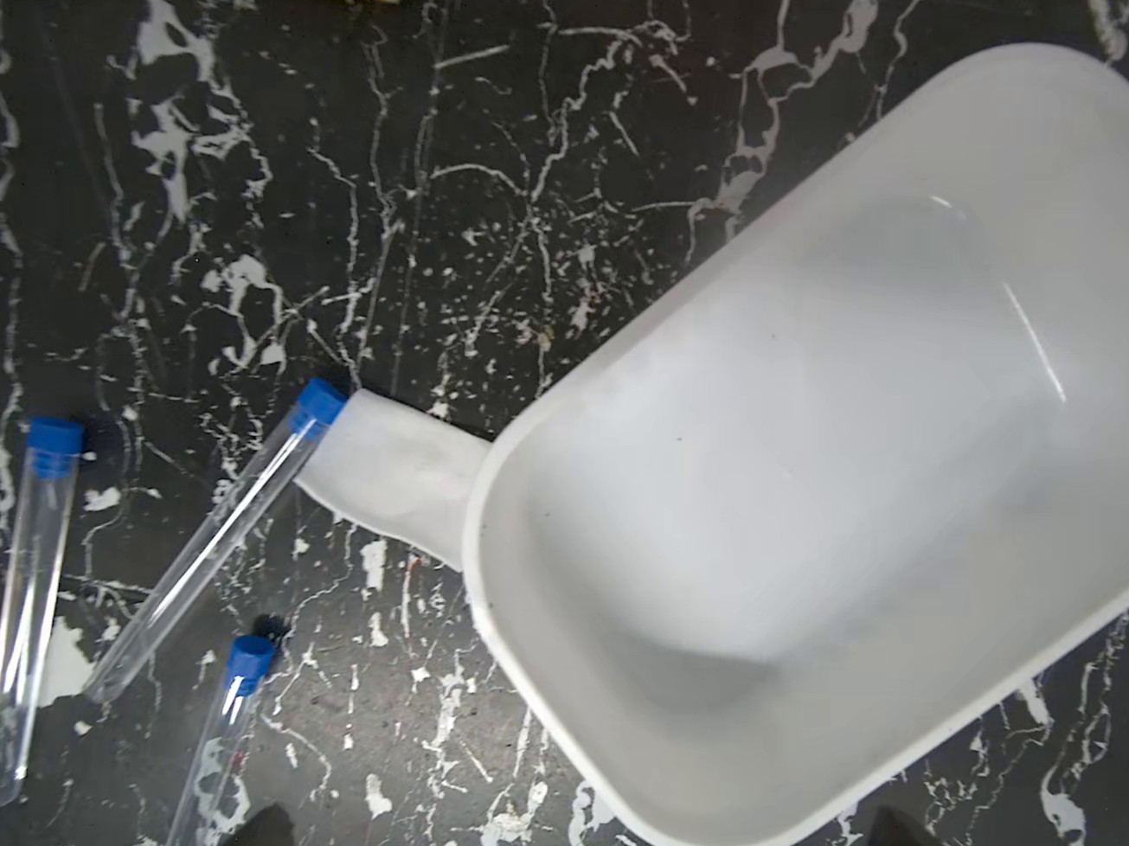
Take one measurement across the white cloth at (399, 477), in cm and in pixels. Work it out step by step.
Physical size ≈ 4.9 cm
Opposite edges: (375, 530), (428, 416)
Size in pixels = √((428 - 375)² + (530 - 416)²) = 126 px
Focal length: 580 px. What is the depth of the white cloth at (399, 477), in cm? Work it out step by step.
Distance = focal length × physical size / size in pixels = 580 × 4.9 / 126 = 22.6 cm
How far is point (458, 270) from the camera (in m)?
0.233
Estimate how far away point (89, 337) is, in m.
0.231
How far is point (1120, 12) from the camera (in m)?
0.230
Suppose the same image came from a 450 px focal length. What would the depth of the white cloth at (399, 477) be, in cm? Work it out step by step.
Distance = focal length × physical size / size in pixels = 450 × 4.9 / 126 = 17.5 cm
